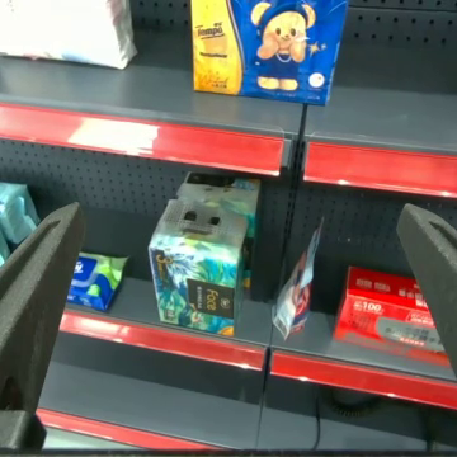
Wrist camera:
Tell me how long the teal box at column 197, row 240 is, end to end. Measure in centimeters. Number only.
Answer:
21.0
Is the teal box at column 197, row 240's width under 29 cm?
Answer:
Yep
